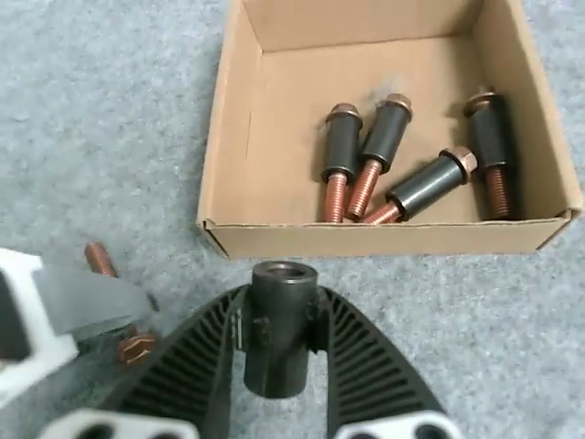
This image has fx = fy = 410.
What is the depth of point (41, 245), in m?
0.230
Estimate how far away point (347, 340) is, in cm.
10.2
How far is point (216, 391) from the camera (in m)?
0.086
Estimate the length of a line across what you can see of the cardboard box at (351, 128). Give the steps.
True size ≈ 14.9 cm
Edge pixels: (210, 128), (560, 128)
Apparent size = 560 - 210 = 350 px
